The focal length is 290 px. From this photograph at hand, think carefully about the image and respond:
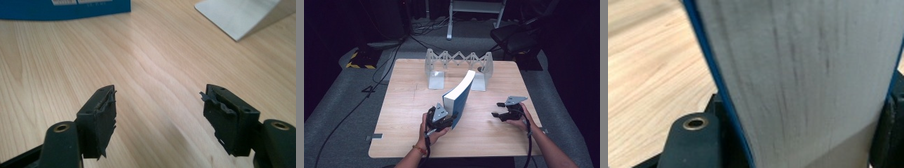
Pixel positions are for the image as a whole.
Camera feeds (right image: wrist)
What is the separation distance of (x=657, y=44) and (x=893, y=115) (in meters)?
0.294

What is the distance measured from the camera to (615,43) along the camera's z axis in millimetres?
335

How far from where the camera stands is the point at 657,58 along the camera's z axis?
30.7cm

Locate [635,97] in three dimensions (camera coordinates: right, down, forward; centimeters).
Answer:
(-10.6, 1.2, 26.7)

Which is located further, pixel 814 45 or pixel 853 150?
pixel 853 150

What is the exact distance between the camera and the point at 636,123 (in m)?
0.244

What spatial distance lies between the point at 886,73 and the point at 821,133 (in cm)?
2.2

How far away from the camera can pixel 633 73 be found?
0.292 meters

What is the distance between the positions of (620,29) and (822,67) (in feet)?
1.143

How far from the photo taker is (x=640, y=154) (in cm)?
22.1

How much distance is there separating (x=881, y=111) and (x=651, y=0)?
391 millimetres

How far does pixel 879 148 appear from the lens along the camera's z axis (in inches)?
3.14

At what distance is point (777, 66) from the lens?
0.054m

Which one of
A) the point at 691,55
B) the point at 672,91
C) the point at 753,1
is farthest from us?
the point at 691,55

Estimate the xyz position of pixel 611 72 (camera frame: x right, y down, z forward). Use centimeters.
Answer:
(-14.0, -1.2, 29.6)

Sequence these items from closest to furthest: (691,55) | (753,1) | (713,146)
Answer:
1. (753,1)
2. (713,146)
3. (691,55)

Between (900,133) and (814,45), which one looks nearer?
(814,45)

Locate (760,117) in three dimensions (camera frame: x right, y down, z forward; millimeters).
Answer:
(1, 7, 61)

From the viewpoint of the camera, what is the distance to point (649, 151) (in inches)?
8.74

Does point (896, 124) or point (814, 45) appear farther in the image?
point (896, 124)

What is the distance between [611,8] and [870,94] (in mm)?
403

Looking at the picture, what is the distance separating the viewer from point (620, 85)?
280 mm

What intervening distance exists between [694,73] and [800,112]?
232 millimetres
